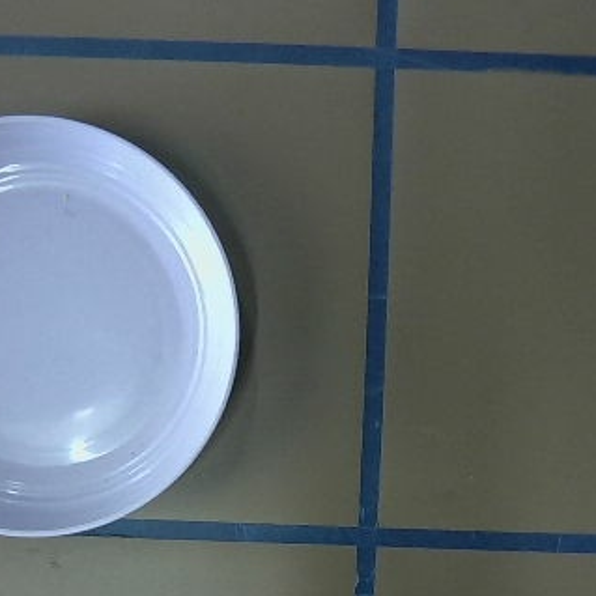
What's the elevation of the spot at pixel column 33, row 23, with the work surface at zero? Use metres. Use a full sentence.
Relative to the work surface, the height of the spot at pixel column 33, row 23 is 0.000 meters.
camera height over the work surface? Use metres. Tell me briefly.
The camera is 0.438 meters above the work surface.
